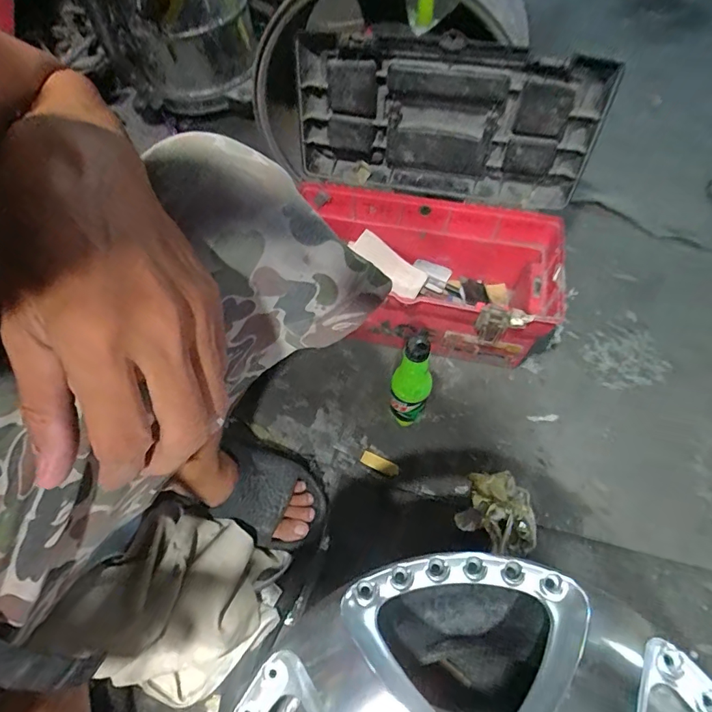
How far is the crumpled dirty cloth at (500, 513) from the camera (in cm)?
59.8
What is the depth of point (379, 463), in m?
0.66
